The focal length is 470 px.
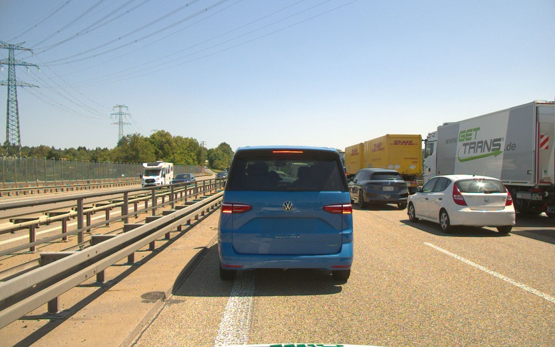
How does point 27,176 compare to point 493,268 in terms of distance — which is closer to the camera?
point 493,268

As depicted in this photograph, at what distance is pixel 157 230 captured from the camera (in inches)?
300

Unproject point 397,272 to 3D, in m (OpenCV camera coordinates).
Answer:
(1.81, 1.53, 7.34)

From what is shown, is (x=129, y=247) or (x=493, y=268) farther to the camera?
(x=493, y=268)

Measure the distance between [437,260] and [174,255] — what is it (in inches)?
183

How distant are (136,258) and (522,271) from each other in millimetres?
6146

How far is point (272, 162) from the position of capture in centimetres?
614

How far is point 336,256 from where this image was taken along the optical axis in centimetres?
603

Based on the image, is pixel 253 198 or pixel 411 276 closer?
pixel 253 198

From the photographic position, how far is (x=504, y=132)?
16234 mm

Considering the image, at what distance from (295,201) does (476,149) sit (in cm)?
1435

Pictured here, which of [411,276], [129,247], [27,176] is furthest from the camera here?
[27,176]

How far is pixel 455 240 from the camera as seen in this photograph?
431 inches

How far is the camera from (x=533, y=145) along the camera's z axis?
14.5 metres

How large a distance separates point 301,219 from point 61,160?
54.4 metres

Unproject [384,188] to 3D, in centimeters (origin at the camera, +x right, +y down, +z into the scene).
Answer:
(428, 72, 1955)

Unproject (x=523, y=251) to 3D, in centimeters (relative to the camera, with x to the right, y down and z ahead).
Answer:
(482, 154, 933)

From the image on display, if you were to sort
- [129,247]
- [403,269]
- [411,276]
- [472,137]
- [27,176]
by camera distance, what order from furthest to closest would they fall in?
[27,176] → [472,137] → [403,269] → [411,276] → [129,247]

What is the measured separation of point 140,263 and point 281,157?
297 centimetres

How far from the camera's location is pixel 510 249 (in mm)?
9628

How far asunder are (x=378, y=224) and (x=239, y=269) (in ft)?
28.5

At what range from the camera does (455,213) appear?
11.9 metres

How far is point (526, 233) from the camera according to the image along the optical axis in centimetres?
1202
